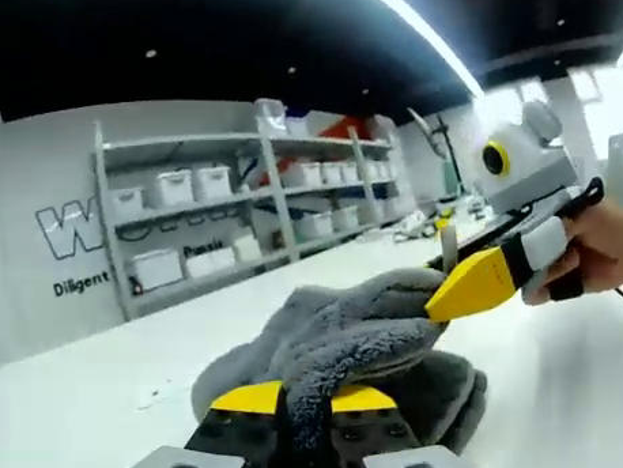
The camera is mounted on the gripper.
farther item, the spot at (455,59) vs the spot at (295,41): the spot at (455,59)
the spot at (201,117) depth value: 9.5 feet
estimated depth of the spot at (320,56): 9.7 feet
front-most of the spot at (472,124), the spot at (70,212): the spot at (70,212)
distance camera to the spot at (346,225): 11.3 feet
